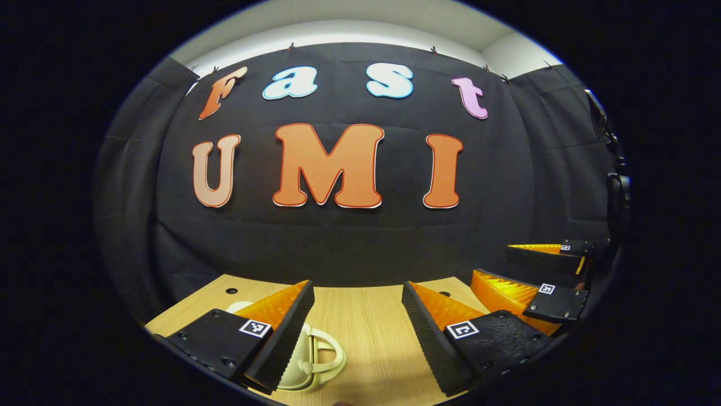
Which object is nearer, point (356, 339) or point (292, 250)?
point (356, 339)

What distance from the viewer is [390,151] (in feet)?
1.944

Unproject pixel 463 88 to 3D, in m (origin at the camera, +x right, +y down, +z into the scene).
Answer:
(0.482, -0.620, 0.553)

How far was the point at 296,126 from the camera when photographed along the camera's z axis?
0.554 meters

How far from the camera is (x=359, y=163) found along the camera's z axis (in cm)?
58.8

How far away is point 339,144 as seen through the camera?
1.882 ft

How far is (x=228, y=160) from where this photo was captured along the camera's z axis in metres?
0.556

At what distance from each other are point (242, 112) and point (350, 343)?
103.8 cm

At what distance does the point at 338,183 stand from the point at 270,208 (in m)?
0.271

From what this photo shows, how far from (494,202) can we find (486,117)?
0.454m

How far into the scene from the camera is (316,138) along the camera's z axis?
0.566 metres

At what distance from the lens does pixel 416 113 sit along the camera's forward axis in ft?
1.872

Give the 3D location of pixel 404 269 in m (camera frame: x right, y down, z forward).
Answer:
(0.185, 0.297, 0.689)

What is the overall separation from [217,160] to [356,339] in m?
0.918

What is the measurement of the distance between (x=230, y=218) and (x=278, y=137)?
41.7cm

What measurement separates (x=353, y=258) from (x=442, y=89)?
0.884 metres

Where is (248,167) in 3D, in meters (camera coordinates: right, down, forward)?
(-0.418, -0.165, 0.571)

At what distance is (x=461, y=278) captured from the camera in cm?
71.4

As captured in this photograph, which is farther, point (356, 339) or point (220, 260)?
point (220, 260)

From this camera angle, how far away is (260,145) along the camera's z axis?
559 mm
